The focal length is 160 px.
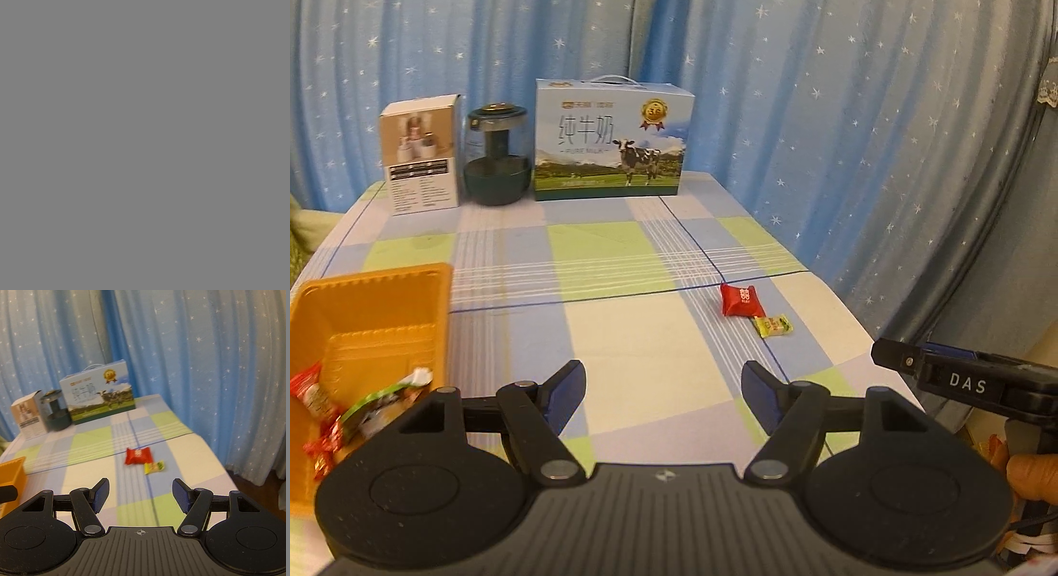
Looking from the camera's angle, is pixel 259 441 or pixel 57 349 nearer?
pixel 57 349

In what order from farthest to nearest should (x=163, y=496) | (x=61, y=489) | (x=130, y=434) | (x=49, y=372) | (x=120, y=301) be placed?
1. (x=49, y=372)
2. (x=120, y=301)
3. (x=130, y=434)
4. (x=61, y=489)
5. (x=163, y=496)

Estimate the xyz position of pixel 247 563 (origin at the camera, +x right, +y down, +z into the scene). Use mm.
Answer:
(34, 41, 32)

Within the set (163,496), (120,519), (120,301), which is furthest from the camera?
(120,301)

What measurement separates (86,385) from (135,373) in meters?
0.282

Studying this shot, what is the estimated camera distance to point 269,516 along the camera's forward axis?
52 mm

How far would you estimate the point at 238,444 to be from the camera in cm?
103.8

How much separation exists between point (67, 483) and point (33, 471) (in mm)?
172

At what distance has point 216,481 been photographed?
315 millimetres

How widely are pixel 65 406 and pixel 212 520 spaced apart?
67.7 cm

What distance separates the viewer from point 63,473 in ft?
1.370

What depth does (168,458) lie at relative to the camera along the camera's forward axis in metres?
0.409

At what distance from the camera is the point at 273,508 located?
843 mm

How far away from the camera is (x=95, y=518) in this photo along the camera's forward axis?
62 millimetres

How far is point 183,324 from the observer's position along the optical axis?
64.1 cm

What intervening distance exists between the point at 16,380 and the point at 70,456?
0.883 m

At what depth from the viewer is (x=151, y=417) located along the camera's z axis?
601 millimetres

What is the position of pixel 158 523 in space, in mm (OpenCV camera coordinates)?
(28, 162, 264)

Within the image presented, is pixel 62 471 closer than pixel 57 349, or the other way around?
pixel 62 471

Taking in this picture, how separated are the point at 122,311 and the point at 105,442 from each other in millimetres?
597

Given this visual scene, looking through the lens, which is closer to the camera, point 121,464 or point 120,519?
point 120,519

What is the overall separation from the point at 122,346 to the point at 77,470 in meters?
0.660

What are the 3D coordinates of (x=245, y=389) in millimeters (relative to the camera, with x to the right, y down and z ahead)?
(597, -265, 807)
